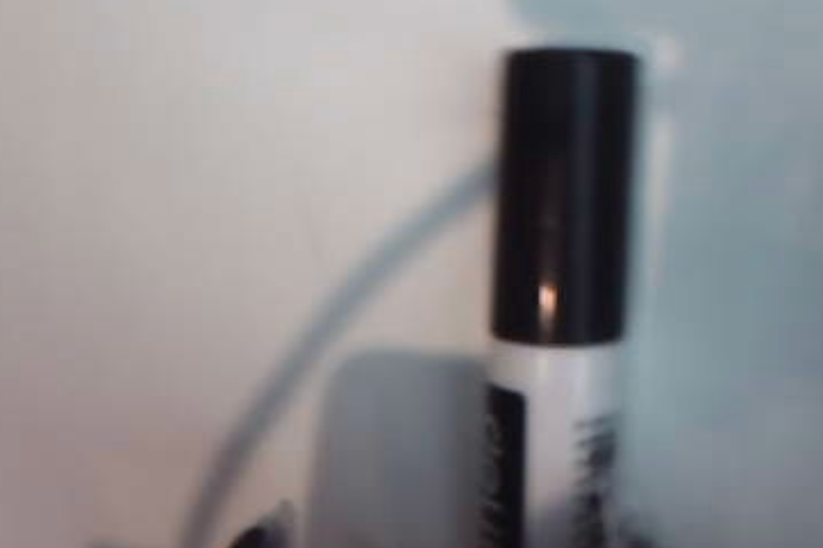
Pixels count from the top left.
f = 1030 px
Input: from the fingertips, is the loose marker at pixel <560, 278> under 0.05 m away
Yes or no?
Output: yes
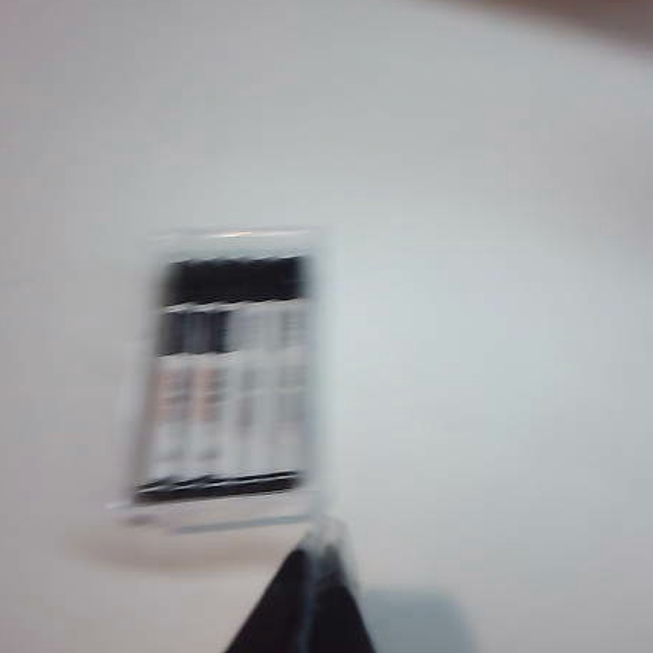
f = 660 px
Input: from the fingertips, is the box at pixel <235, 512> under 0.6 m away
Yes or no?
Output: yes
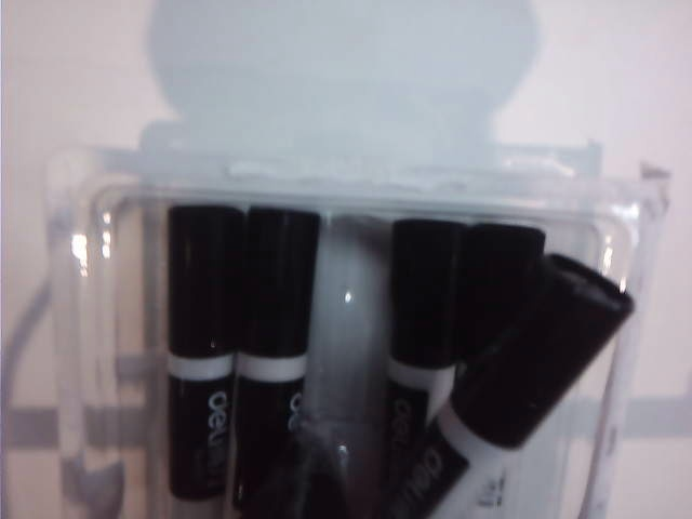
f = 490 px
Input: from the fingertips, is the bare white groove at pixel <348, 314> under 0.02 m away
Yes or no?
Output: no
